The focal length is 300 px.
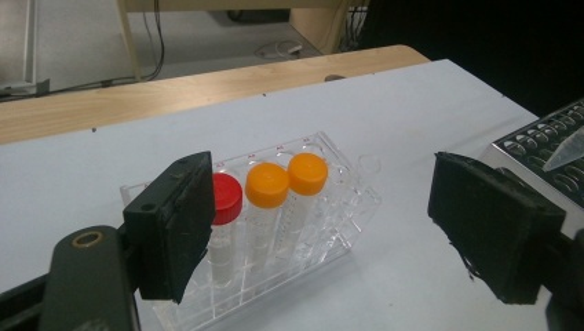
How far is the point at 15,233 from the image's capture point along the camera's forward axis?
0.226 m

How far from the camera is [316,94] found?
0.419m

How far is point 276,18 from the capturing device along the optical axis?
2315 mm

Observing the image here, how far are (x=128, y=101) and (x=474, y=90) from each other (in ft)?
1.758

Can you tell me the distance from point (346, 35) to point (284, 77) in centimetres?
161.5

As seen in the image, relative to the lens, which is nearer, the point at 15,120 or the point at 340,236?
the point at 340,236

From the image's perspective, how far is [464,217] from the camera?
8.3 centimetres

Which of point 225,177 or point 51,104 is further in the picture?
point 51,104

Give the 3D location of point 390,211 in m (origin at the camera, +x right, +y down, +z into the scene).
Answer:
(0.098, 0.046, 0.298)

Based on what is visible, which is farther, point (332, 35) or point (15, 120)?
point (332, 35)

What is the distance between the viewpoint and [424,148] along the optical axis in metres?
0.377

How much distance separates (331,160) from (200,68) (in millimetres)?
1622

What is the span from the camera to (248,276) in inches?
7.99

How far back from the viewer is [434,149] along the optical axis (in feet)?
1.240

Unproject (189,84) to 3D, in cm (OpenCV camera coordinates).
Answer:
(-14.6, -11.5, 42.5)

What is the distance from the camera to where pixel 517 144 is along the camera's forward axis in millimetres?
284

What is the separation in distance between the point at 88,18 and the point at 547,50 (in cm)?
236.9
